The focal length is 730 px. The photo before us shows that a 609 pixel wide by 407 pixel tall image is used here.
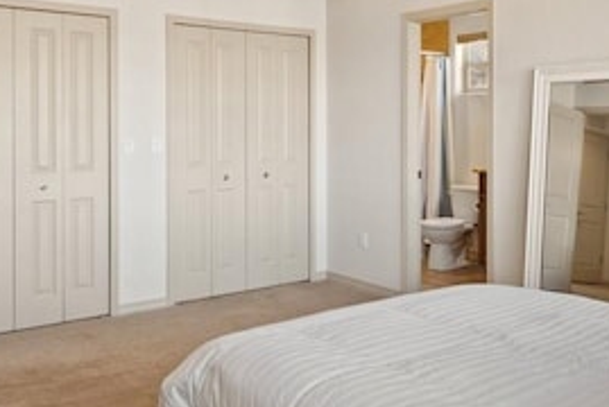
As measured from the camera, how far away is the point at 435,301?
8.04 feet

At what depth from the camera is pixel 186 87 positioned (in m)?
5.13

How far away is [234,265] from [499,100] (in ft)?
7.67

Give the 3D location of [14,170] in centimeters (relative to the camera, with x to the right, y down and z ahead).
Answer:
(-174, -22, 453)

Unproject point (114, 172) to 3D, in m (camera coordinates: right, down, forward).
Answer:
(-1.23, -0.22, 4.87)

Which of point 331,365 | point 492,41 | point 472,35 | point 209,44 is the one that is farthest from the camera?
point 472,35

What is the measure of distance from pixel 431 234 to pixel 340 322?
13.5 feet

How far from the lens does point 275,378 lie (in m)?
1.82

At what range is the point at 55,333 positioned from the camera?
460cm

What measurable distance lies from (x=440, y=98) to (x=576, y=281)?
3193 millimetres

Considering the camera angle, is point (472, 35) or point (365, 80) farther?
point (472, 35)

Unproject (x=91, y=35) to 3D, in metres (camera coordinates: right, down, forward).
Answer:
(-1.35, -1.09, 4.67)

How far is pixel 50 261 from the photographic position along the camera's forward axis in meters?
4.72

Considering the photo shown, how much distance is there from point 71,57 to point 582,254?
10.8 feet

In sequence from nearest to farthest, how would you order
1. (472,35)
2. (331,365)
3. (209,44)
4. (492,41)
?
1. (331,365)
2. (492,41)
3. (209,44)
4. (472,35)

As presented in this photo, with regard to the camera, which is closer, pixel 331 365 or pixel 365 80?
pixel 331 365

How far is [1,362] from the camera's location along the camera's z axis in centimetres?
408

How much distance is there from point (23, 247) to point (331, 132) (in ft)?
7.94

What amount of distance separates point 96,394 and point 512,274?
7.97 ft

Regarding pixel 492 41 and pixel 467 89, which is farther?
pixel 467 89

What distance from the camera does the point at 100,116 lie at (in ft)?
15.6

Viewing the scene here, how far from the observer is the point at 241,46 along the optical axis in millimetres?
5339

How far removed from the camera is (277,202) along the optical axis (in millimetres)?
5695
